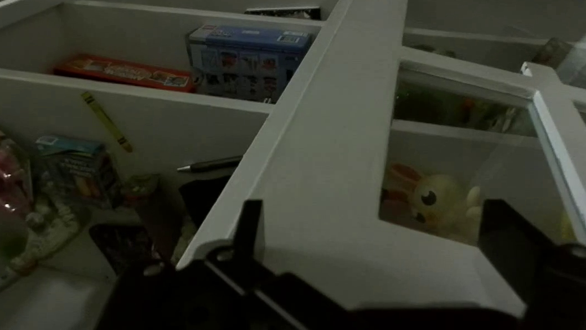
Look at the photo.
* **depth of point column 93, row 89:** 0.478m
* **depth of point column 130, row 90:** 0.476m
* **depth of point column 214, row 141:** 0.481m
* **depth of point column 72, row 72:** 0.762m
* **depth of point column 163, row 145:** 0.506m
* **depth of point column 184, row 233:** 0.545m
